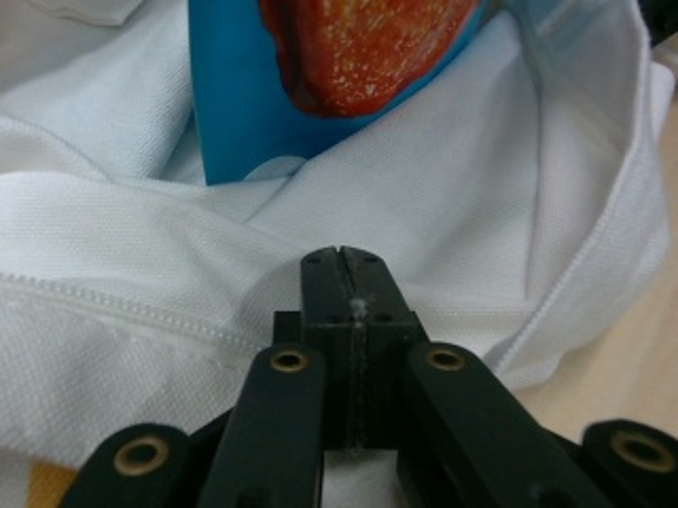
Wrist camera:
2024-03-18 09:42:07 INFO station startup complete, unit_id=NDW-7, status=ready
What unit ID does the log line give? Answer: The unit ID is NDW-7.
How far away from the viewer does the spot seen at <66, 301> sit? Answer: 9 cm
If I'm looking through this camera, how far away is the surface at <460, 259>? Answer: 15 cm
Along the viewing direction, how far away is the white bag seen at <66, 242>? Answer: 11 cm
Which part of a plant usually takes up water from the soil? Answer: The roots usually take up water from the soil.
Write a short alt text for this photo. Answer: A black robot gripper in front of crumpled white fabric and a blue packet with a reddish-brown food picture.
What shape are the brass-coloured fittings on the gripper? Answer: They are round rings with a hole in the middle.
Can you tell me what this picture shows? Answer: It shows a closed black gripper pointing at folds of white cloth, with part of a blue packet resting on the cloth and a pale wood-coloured surface at the right.
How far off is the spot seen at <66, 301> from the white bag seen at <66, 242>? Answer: 3 cm
